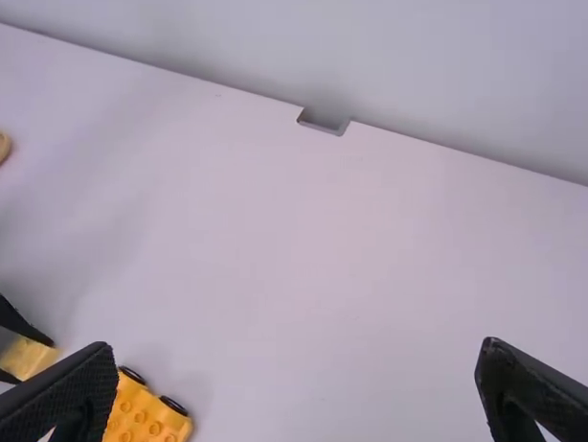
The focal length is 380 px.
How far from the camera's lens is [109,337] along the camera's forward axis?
0.357 metres

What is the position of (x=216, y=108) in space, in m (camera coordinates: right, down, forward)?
(-0.106, -0.154, 0.515)

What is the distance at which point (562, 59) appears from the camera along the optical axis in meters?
0.343

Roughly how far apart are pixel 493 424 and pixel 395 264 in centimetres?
29.4

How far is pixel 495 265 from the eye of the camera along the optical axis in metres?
0.367

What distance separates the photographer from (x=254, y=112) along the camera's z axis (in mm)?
505

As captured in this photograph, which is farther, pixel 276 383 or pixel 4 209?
pixel 4 209

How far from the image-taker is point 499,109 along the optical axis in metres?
0.408

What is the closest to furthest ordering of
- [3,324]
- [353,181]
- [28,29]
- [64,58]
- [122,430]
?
[122,430]
[3,324]
[353,181]
[64,58]
[28,29]

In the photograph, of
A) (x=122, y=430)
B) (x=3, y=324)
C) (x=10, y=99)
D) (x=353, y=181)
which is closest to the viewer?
(x=122, y=430)

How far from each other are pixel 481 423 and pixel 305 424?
0.142m

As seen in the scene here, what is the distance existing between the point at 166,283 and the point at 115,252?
74mm

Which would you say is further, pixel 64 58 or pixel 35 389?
pixel 64 58

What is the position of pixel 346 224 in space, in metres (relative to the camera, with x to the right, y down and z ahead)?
(0.056, 0.004, 0.404)

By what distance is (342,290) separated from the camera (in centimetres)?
36.6

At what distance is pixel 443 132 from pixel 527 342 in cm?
25.6

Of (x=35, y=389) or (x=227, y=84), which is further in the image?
(x=227, y=84)

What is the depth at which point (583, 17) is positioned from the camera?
313 mm

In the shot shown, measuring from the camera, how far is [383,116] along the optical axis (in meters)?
0.485

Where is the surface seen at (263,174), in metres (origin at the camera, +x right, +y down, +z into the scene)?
(-0.036, -0.056, 0.448)

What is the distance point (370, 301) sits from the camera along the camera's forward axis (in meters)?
0.358

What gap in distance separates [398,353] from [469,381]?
0.061 metres

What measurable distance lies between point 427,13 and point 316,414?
15.09 inches
